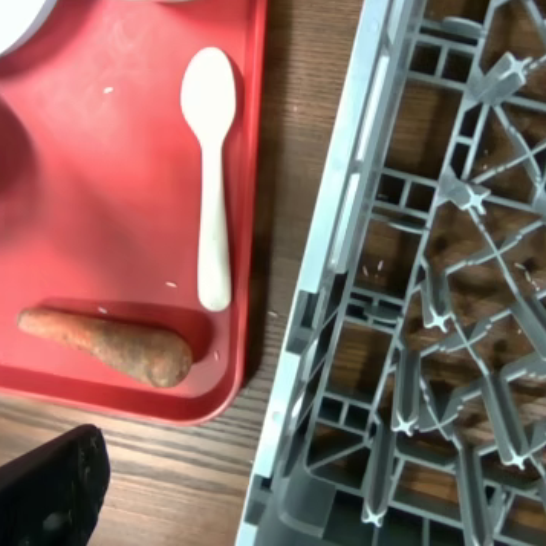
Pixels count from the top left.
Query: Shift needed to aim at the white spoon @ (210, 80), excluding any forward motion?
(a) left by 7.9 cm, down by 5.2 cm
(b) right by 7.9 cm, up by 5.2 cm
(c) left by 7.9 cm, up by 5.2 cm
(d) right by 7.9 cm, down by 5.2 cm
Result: (c) left by 7.9 cm, up by 5.2 cm
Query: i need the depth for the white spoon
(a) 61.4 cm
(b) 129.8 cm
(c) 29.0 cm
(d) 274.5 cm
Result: (c) 29.0 cm
